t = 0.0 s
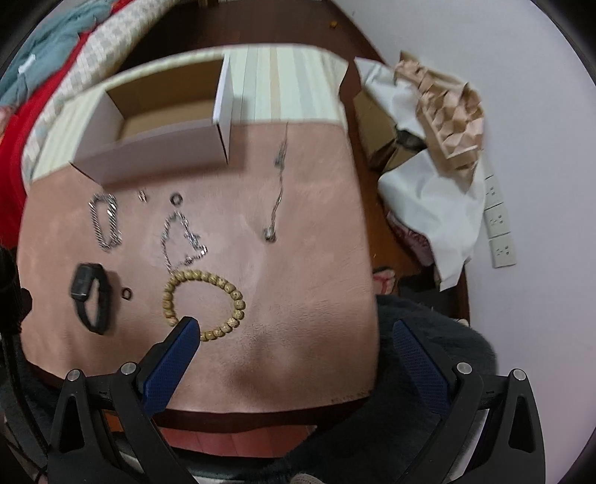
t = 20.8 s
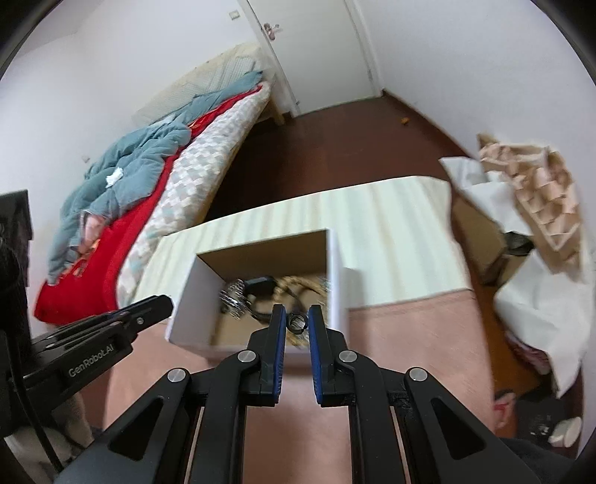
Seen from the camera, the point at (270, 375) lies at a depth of 0.069 m.
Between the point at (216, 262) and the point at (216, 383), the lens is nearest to the point at (216, 383).
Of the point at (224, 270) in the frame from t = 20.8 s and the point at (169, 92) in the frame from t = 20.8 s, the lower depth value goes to the point at (224, 270) in the frame from t = 20.8 s.
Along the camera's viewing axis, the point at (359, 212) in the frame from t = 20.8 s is 0.323 m out.
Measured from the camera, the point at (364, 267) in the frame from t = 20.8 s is 0.266 m away.
